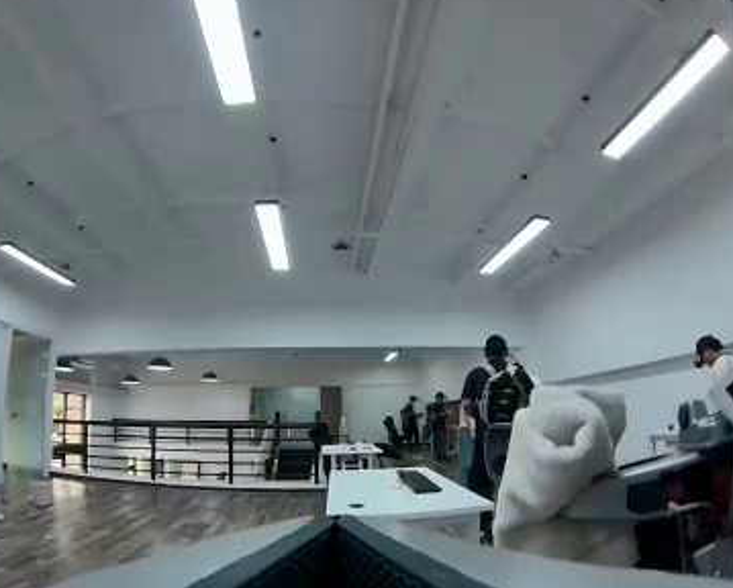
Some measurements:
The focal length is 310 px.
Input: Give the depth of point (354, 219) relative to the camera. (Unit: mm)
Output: Point (354, 219) is at a depth of 4123 mm.
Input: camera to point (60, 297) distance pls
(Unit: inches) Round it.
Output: Point (60, 297) sits 155 in from the camera.
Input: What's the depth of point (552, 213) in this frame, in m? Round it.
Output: Seen from the camera, point (552, 213) lies at a depth of 3.75 m.
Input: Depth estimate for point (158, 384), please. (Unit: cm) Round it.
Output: Looking through the camera, point (158, 384) is about 461 cm away.
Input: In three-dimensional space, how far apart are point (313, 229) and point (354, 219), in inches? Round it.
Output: The direct distance between point (313, 229) and point (354, 219) works out to 23 in.
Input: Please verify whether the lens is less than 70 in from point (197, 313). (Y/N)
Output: N.
